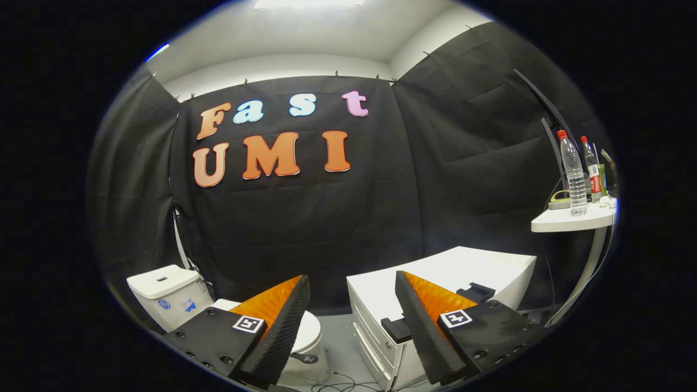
Would point 219,212 be farther from the viewpoint than the closed white lid located at 308,332? Format: JSON
=> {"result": true}
What's the depth of point 227,247 in this frame in cm? Format: JSON
=> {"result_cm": 111}
camera to point 362,231 distance pls
Report lengths in cm. Format: JSON
=> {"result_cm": 131}
the depth at point 269,102 in cm? Format: JSON
=> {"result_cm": 125}
What depth does the camera see point 336,194 at in cm? Format: JSON
=> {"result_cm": 129}
distance from camera to point 414,164 in cm? Format: JSON
=> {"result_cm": 141}
How much distance lies between the closed white lid located at 308,332 and point 227,247, point to point in cm? Format: JSON
=> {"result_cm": 106}
I want to know how far point 414,164 is from point 219,212. Report lengths in cm. Format: JSON
=> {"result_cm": 158}
